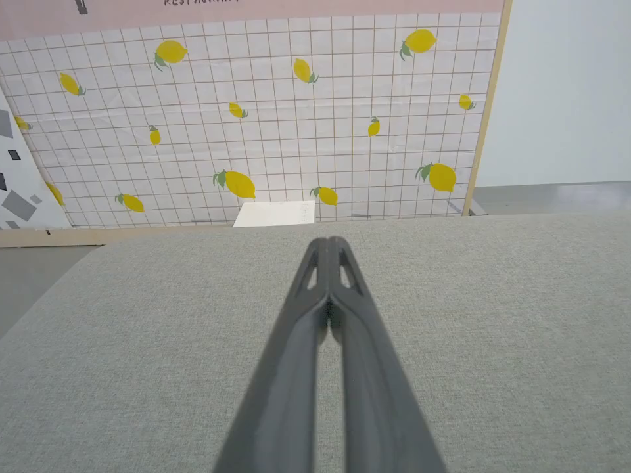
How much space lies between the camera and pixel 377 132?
0.85m

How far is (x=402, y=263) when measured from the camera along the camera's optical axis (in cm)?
35.8

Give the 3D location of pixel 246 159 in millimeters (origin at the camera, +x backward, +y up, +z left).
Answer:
(-895, 218, 193)

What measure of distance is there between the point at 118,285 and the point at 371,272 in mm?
289

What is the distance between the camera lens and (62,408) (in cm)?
24.6

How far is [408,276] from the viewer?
34.0 centimetres

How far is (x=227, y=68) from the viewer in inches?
30.03

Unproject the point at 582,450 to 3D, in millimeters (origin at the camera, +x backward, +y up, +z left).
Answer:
(-197, -137, -169)

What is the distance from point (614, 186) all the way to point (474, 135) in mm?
746

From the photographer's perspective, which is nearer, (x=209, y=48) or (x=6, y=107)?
(x=209, y=48)

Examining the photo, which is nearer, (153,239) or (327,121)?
(153,239)

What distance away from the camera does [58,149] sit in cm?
88.3

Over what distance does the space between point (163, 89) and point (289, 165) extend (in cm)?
37.1

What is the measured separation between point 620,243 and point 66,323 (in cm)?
63.1

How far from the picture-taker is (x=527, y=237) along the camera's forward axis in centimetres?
39.5

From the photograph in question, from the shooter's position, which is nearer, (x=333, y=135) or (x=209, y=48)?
(x=209, y=48)

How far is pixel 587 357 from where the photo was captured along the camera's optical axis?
0.817 ft

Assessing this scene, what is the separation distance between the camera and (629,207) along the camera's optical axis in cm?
118.7

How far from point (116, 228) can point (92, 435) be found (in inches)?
37.71

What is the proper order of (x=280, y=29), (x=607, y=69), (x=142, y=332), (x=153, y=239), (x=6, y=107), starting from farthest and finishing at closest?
(x=607, y=69) → (x=6, y=107) → (x=280, y=29) → (x=153, y=239) → (x=142, y=332)

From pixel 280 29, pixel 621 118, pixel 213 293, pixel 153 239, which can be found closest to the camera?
pixel 213 293

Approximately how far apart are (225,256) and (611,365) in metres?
0.38

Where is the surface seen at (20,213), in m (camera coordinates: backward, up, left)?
(-1.014, 0.073, 0.961)
